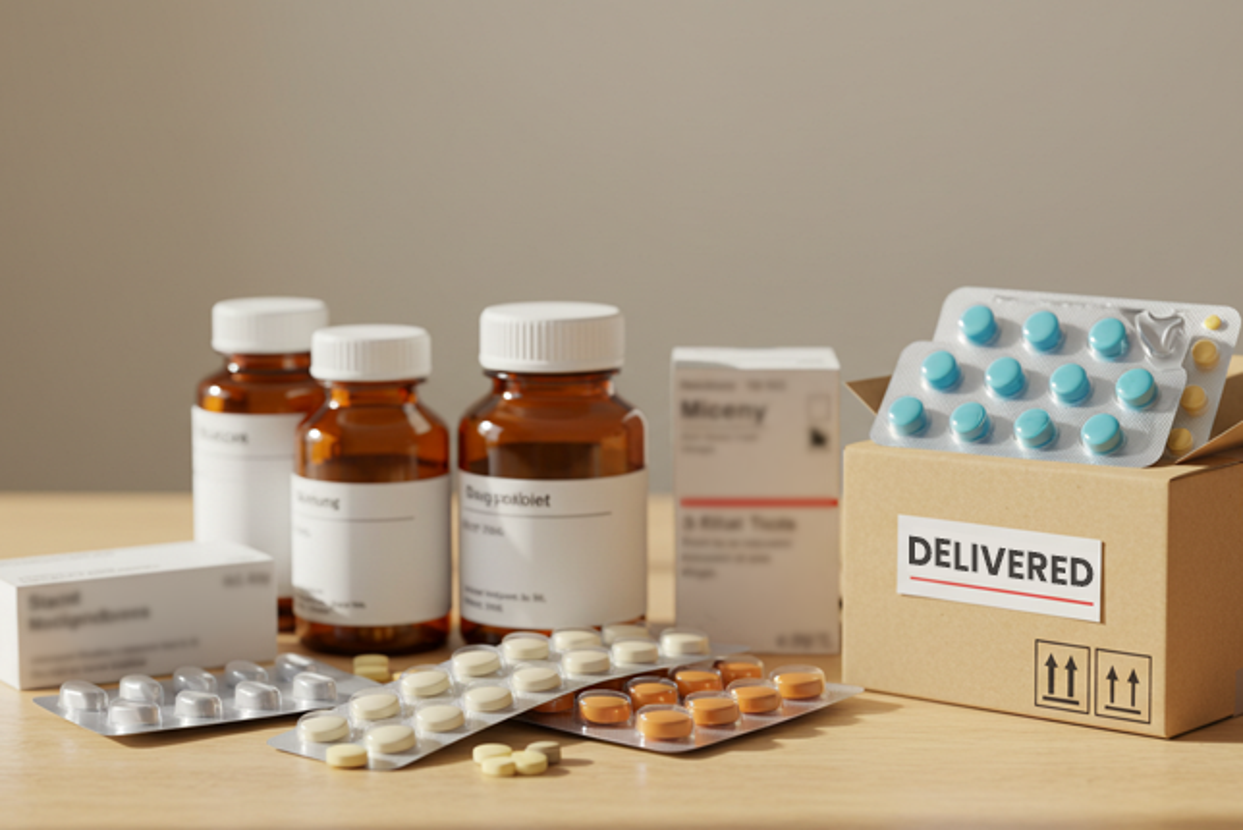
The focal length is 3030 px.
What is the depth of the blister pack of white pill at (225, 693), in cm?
80.6
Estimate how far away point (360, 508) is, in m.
0.86
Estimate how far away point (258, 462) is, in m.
0.89
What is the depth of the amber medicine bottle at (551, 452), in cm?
84.9
